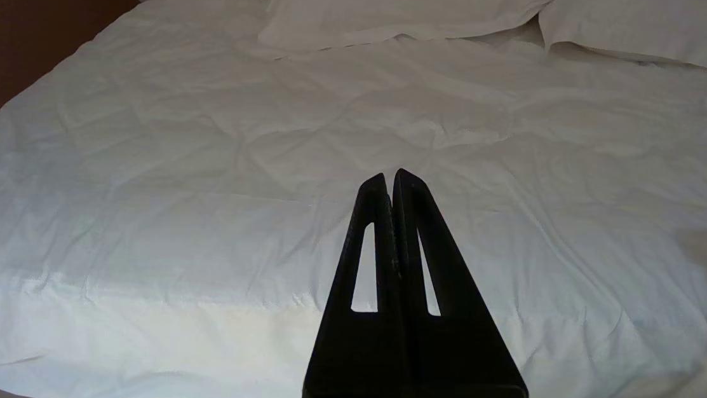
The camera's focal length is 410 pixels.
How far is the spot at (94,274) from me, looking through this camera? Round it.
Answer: approximately 51 centimetres
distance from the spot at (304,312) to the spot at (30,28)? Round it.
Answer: approximately 189 centimetres
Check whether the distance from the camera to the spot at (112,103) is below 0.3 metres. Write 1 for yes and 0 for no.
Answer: 0
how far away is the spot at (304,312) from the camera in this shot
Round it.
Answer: approximately 47 centimetres
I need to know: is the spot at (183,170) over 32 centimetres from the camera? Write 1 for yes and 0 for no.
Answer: 1
